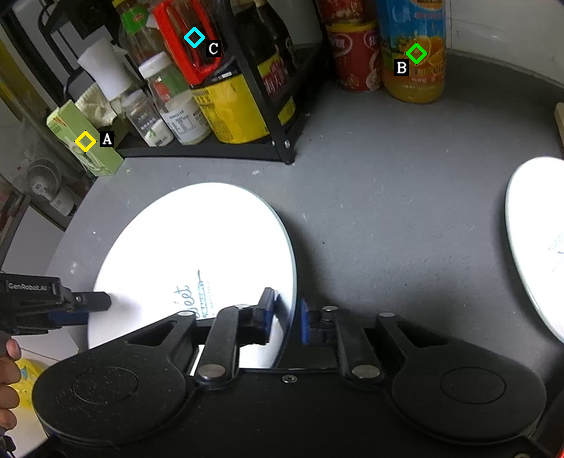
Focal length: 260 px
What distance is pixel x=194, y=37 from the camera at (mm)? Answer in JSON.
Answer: {"result_mm": 170}
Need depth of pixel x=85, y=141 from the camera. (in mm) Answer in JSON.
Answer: {"result_mm": 315}
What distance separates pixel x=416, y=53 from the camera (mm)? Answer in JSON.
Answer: {"result_mm": 200}
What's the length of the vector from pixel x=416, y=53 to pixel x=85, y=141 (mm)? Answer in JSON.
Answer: {"result_mm": 481}
